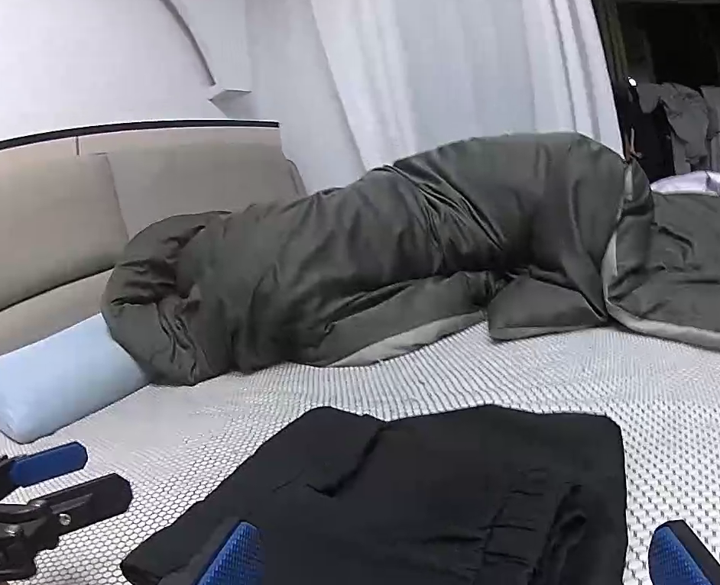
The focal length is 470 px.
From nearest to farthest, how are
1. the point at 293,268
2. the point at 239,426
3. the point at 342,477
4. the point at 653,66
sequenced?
the point at 342,477 < the point at 239,426 < the point at 293,268 < the point at 653,66

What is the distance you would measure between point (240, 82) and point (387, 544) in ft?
6.113

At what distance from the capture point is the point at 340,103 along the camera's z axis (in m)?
1.744

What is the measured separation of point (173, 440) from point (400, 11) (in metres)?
1.656

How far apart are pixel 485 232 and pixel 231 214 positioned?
1.701ft

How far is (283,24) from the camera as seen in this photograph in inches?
68.04

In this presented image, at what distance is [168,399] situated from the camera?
0.778 metres

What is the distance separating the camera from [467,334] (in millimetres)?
735

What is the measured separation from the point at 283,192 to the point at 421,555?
5.478 ft

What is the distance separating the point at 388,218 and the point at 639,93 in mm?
2503

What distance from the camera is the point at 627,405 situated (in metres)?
0.390

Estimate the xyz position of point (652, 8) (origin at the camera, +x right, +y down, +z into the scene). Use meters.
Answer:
(1.742, -2.028, 2.270)

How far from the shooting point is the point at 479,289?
79.0 centimetres

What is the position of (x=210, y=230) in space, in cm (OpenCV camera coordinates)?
(-31.3, -13.7, 94.6)

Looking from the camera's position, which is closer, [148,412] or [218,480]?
[218,480]

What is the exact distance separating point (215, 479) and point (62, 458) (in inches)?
7.63

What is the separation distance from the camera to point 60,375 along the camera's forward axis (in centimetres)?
76.1

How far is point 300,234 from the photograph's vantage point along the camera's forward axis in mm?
833

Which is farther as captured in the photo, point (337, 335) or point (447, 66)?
point (447, 66)

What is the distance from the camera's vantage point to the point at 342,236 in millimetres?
804

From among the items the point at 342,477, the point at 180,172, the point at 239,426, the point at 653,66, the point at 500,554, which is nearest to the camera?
the point at 500,554

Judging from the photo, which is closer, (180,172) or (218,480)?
(218,480)

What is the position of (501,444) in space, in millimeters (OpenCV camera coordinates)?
(114, 122, 354)
